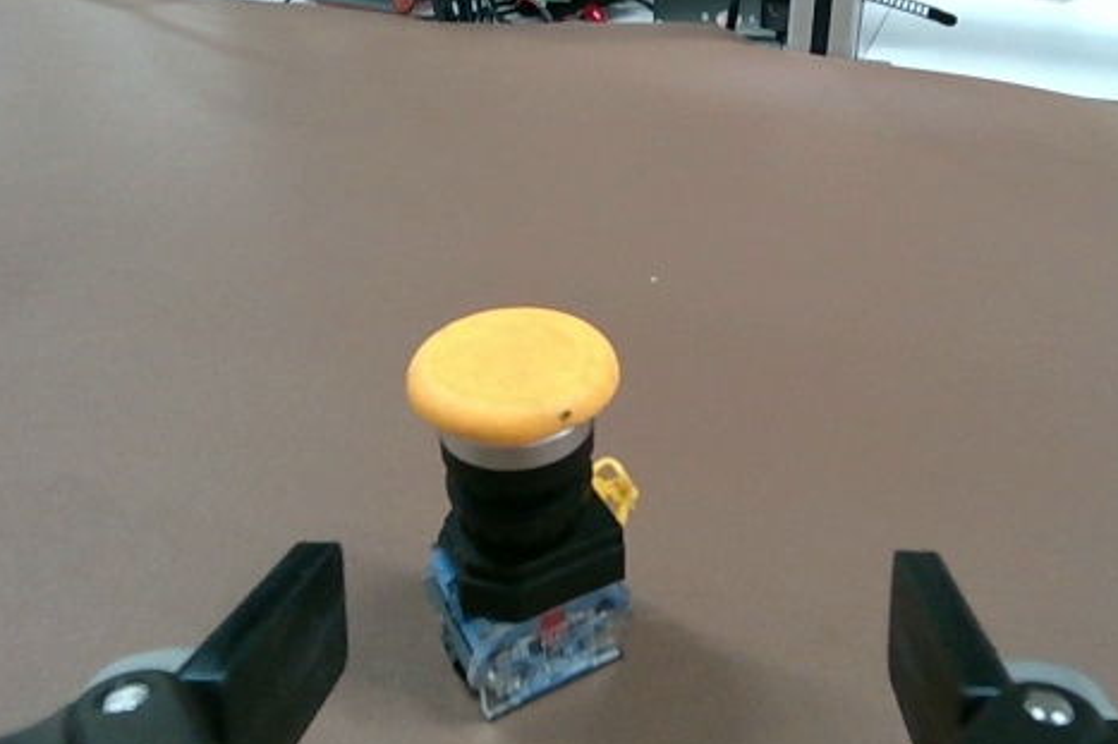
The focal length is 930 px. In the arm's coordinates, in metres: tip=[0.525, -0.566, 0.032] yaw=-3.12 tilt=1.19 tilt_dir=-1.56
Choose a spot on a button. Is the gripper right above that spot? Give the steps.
Button: at (520, 494)
Going straight down, the gripper lands at: (620, 739)
Error right in the image: about -0.019 m
Error up in the image: about 0.011 m
Image right, in the arm's axes = (cos(yaw), sin(yaw)) = (cos(-3.12), sin(-3.12)) = (-1.000, -0.022)
Image up, in the arm's axes = (-sin(yaw), cos(yaw)) = (0.022, -1.000)
Move = error right * image right + error up * image up = -0.019 * (-1.000, -0.022) + 0.011 * (0.022, -1.000) = (0.019, -0.011) m
New position = tip + move = (0.525, -0.566) + (0.019, -0.011) = (0.544, -0.577) m
Length of the move = sqrt(0.019^2 + (-0.011)^2) = 0.022 m
Lined up (within 0.02 m)? 0.022 >= 0.02, so no
